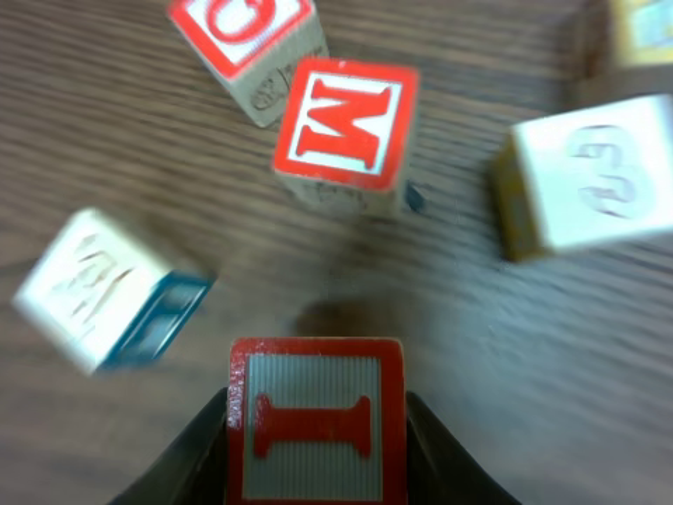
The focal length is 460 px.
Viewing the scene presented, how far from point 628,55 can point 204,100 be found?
117mm

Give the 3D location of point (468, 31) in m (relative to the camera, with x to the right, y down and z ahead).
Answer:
(0.040, -0.067, 0.139)

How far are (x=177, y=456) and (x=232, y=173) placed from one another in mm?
95

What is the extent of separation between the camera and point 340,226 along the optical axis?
13.6cm

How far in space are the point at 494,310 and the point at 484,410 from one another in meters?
0.027

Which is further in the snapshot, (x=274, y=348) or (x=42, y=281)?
(x=42, y=281)

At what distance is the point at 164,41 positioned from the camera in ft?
0.499

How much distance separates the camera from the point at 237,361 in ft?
0.263

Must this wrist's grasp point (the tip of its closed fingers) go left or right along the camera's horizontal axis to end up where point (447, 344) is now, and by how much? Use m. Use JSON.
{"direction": "right", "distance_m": 0.035}

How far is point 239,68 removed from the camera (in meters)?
0.113

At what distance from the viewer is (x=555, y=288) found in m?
0.125

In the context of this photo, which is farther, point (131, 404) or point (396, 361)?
point (131, 404)

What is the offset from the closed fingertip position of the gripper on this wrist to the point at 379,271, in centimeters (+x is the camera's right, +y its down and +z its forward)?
(1.7, -2.9, 3.7)

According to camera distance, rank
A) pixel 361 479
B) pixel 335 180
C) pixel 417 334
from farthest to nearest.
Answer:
pixel 417 334
pixel 335 180
pixel 361 479

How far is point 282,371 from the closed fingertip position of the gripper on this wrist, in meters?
0.021

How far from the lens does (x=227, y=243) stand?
0.139m

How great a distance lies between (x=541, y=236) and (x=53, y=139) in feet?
0.512

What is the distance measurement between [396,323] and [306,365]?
0.179 feet

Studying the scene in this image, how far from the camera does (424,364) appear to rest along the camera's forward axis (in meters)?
0.127

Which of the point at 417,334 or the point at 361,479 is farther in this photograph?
the point at 417,334

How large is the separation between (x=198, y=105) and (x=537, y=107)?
10.4 cm

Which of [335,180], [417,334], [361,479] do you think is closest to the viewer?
[361,479]

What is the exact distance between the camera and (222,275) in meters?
0.138

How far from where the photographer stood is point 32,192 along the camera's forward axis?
151 millimetres

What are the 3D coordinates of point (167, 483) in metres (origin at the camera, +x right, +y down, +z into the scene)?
(-0.022, 0.030, 0.058)

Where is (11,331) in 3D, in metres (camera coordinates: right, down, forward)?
(-0.108, 0.026, 0.145)

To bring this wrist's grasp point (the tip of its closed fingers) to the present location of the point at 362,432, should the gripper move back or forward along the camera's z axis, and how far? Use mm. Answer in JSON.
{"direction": "back", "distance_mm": 17}
